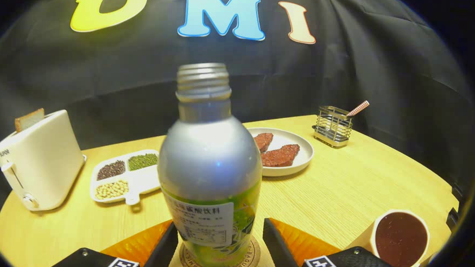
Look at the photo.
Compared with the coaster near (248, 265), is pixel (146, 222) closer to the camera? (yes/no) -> No
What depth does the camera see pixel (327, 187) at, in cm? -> That's 26.0 cm.
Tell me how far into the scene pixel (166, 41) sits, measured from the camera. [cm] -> 47.0 cm from the camera.
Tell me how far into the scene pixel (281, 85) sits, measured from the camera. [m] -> It's roughly 0.717 m from the lens.
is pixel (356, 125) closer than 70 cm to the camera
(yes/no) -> No
